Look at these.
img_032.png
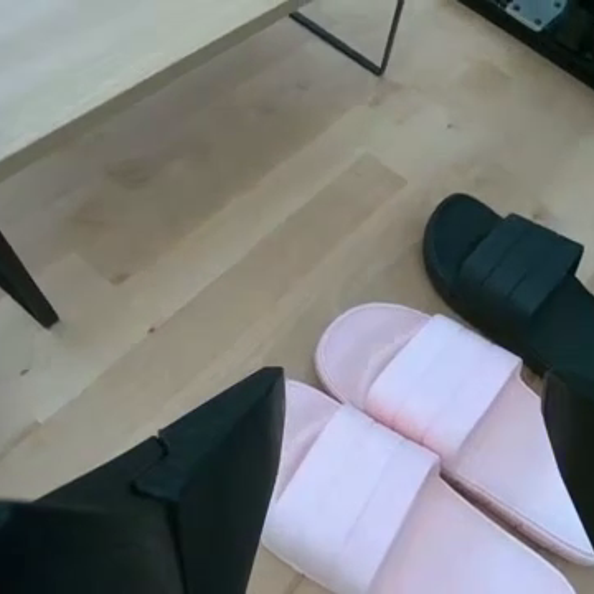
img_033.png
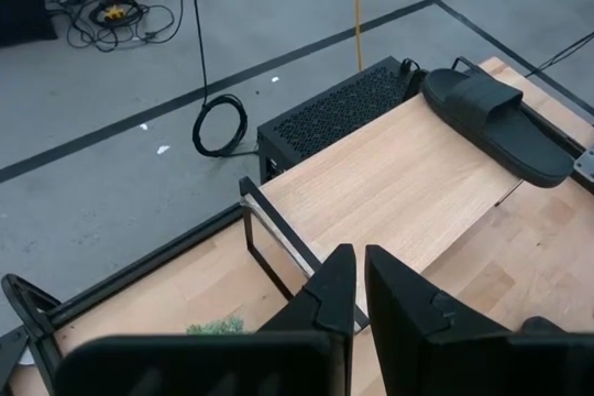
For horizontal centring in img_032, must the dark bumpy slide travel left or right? left
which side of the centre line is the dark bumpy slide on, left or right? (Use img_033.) right
